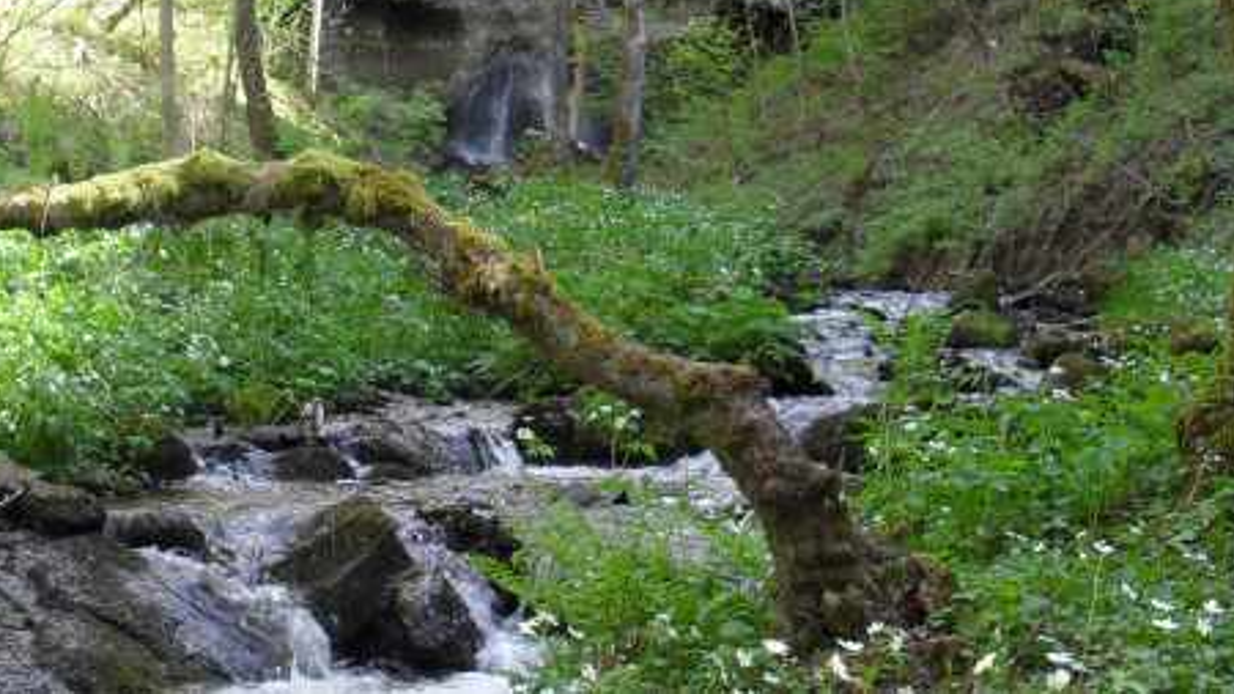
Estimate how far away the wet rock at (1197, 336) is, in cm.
996.9
